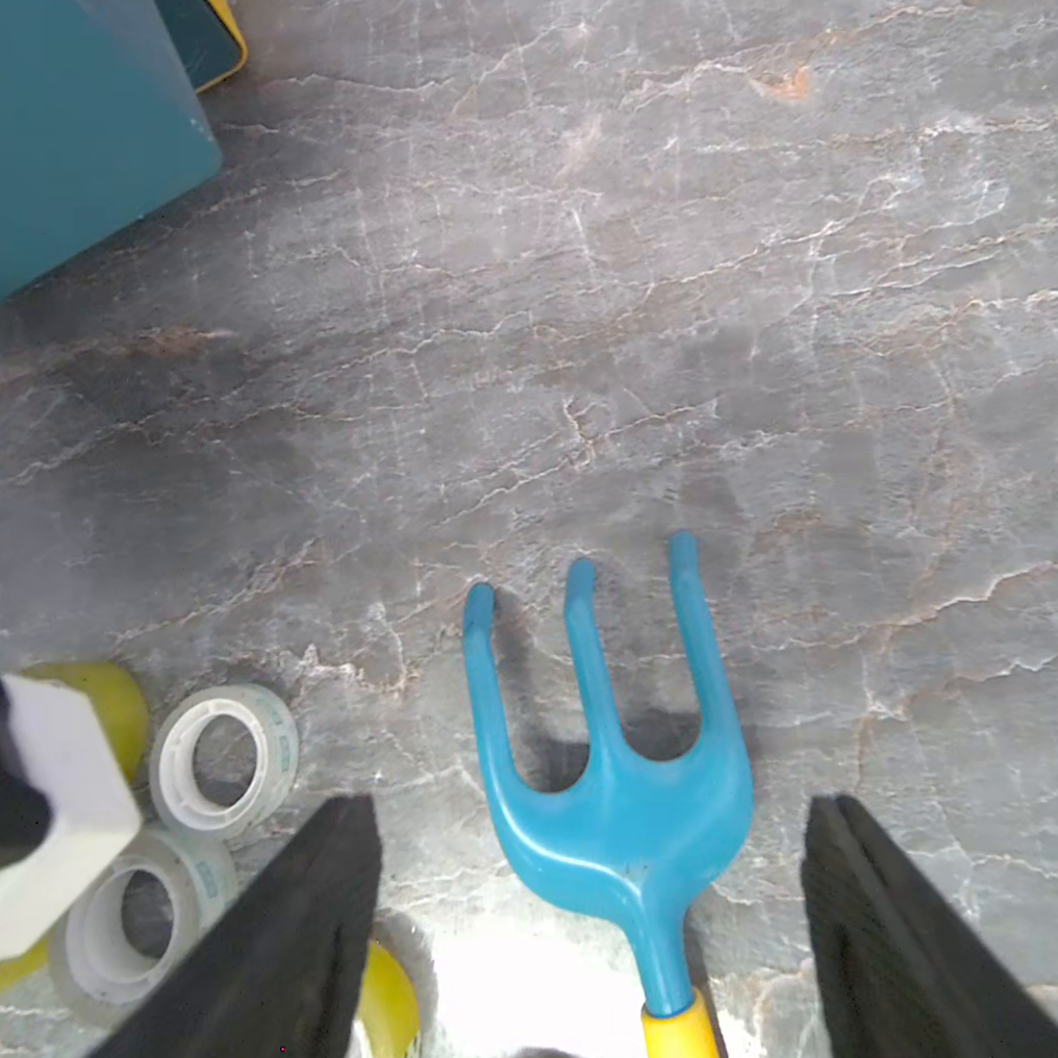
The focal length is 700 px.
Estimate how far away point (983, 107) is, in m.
0.245
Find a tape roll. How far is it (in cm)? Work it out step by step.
Position in the image: (241, 702)
Edge pixels: (155, 746), (296, 771)
Apparent size = sqrt((296 - 155)^2 + (771 - 746)^2) = 143 px
Real size ≈ 4.6 cm
Depth = focal length * real size / apparent size = 700 * 4.6 / 143 = 22.5 cm
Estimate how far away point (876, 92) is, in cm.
25.0
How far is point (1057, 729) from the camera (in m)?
0.200
